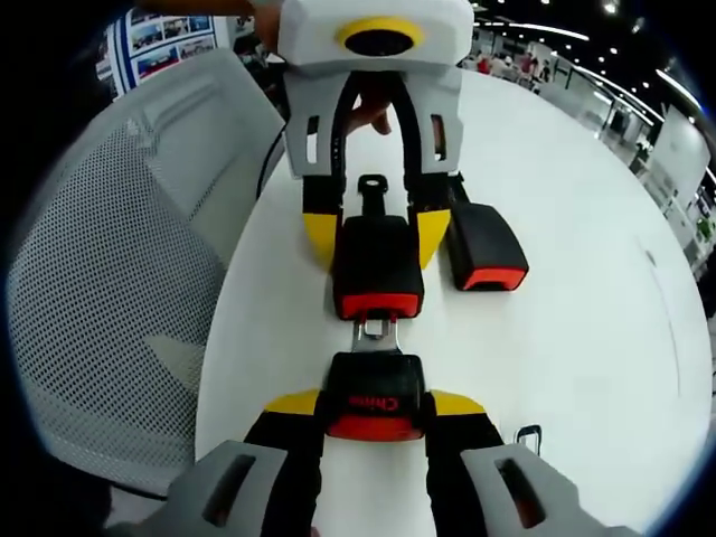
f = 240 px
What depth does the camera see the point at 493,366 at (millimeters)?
Looks like 134 millimeters.
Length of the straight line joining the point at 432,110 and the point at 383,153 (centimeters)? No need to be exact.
About 18 centimeters.
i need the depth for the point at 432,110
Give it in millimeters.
The depth is 100 millimeters.
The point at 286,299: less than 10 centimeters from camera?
no
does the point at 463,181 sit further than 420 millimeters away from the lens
no
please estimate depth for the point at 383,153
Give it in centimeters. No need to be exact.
I'd estimate 26 centimeters.
